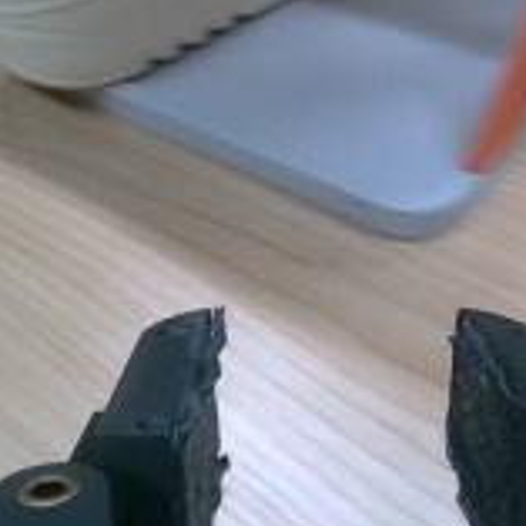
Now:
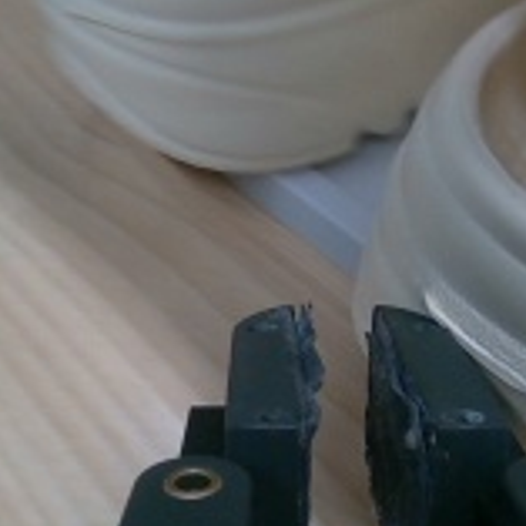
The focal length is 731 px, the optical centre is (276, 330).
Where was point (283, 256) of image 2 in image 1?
[130, 135]
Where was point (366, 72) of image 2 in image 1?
[140, 13]
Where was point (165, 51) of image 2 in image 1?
[28, 24]
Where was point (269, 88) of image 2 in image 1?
[88, 32]
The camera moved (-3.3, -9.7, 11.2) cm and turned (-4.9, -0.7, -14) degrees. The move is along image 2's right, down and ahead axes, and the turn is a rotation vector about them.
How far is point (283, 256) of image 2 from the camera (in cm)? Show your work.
Same point in image 1: (130, 135)
Lens distortion: small
With the camera's turn undone = (130, 135) rotated by (4.9, 0.7, 14) degrees = (196, 38)
Shift in y = 38 − 256 = -218 px
Pixels from centre = 38 − 330 = -292 px
Depth = (focal length × move down − pixels from centre × move ahead) / shift = (731 × (-9.7) − (-292) × 11.2) / (-218) = (-7090.7 − (-3270.4)) / (-218) = -3820.3 / (-218) = 17.5 cm
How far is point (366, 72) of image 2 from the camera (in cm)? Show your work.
Same point in image 1: (140, 13)
Lens distortion: small
With the camera's turn undone = (140, 13) rotated by (4.9, 0.7, 14) degrees = (235, -87)
Shift in y = -87 − 72 = -159 px
Pixels from centre = -87 − 330 = -417 px
Depth = (focal length × move down − pixels from centre × move ahead) / shift = (731 × (-9.7) − (-417) × 11.2) / (-159) = (-7090.7 − (-4670.4)) / (-159) = -2420.3 / (-159) = 15.2 cm
